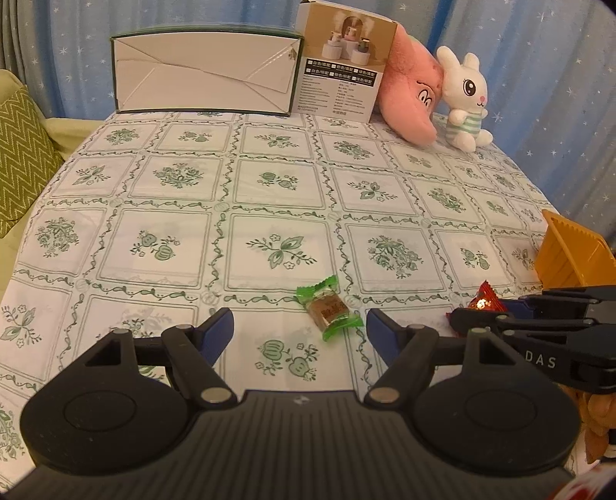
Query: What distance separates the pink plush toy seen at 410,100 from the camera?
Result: ~39.6cm
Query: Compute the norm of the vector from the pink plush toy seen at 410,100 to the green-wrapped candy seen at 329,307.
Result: ~37.7cm
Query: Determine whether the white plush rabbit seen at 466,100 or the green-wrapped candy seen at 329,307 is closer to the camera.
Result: The green-wrapped candy
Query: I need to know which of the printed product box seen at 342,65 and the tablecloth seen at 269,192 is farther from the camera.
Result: The printed product box
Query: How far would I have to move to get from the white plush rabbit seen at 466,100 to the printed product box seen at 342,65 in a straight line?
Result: ~22.4cm
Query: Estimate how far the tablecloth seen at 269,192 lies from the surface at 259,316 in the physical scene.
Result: ~12.9cm
